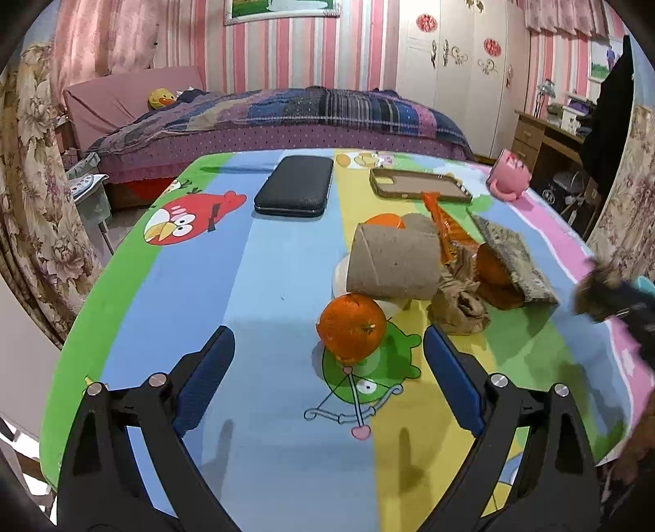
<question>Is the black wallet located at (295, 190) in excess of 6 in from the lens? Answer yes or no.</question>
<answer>Yes.</answer>
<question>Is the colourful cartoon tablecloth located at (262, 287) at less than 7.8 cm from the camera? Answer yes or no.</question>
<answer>No.</answer>
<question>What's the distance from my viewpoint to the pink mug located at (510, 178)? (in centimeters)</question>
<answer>33 cm.</answer>
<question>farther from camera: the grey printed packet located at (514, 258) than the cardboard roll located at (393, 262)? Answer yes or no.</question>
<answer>Yes.</answer>
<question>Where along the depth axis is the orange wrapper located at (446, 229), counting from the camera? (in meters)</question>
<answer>0.22 m.</answer>
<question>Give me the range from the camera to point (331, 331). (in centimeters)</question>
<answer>14 cm.</answer>
